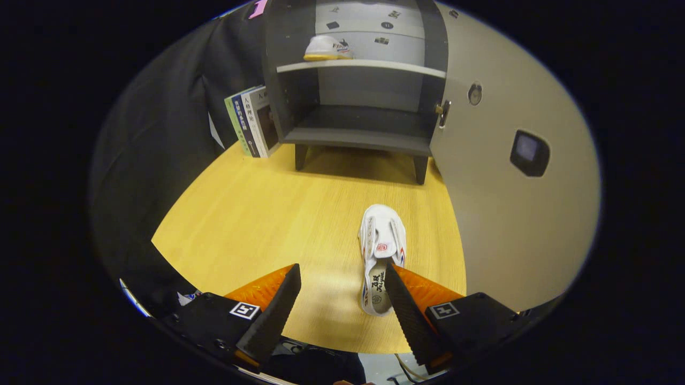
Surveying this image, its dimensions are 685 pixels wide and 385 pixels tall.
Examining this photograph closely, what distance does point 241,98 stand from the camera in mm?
115

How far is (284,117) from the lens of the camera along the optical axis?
120 millimetres

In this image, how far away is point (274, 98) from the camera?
98 millimetres

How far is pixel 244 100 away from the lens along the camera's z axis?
0.117m

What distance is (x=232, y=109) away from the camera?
0.414 ft

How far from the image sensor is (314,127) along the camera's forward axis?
5.48 inches

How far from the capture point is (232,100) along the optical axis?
116 mm
